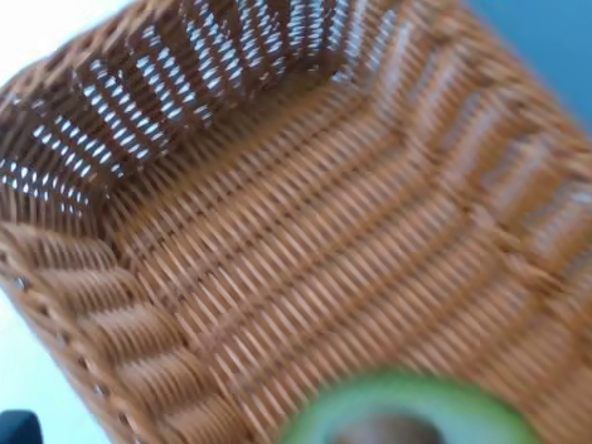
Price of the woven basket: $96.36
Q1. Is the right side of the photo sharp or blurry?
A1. The right side of the photo looks blurry.

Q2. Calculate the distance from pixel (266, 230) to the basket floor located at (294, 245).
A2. Approx. 0.6 in

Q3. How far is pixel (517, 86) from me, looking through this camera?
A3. Approx. 11.6 in

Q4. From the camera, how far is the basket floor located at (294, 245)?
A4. Approx. 13.1 in

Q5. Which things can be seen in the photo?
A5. There is a brown woven basket, a blurry green-edged rounded object, a dark object at the bottom-left corner, a pale surface and a blue area.

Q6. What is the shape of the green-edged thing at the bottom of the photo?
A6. It has a rounded, curved outline.

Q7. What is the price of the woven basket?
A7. The woven basket costs $96.36.

